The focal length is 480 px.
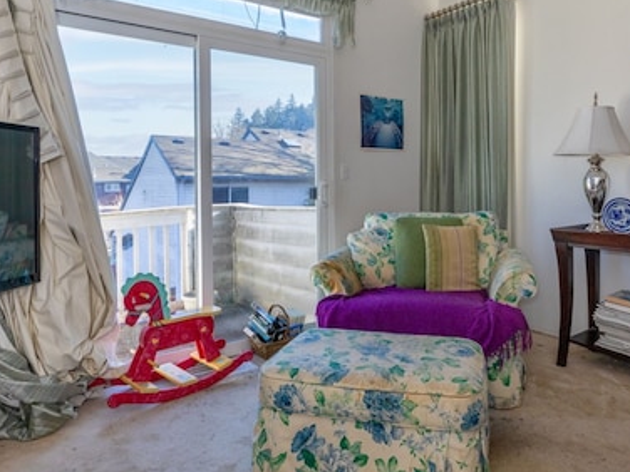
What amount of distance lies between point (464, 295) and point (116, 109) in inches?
79.2

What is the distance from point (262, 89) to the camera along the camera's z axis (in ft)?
9.52

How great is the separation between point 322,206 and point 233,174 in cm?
65

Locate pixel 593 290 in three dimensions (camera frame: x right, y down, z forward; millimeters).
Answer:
(1650, 318, 2702)

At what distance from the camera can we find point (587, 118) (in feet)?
7.51

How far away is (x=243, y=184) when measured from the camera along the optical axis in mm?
2921

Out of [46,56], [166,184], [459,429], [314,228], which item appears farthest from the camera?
[314,228]

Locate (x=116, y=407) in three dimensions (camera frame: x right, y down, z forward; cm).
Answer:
(-87, 75, 232)

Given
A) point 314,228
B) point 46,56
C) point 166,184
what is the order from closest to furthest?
point 46,56 → point 166,184 → point 314,228

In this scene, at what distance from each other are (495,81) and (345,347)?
87.0 inches

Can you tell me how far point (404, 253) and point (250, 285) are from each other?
3.76 ft

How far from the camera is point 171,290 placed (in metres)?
2.91

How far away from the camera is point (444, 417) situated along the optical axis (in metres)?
1.47

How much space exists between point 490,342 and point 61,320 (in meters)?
1.87

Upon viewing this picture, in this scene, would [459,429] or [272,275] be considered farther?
[272,275]

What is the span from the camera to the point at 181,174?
2.70 meters

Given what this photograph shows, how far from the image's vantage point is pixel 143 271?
2.73 meters

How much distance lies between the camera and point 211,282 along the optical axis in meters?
2.83

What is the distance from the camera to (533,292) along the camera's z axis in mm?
2121

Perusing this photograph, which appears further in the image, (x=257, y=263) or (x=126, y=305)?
(x=257, y=263)

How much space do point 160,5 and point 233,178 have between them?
1011mm

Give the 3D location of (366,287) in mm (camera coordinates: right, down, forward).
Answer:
(291, 270, 2627)

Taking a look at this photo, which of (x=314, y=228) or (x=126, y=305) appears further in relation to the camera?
(x=314, y=228)
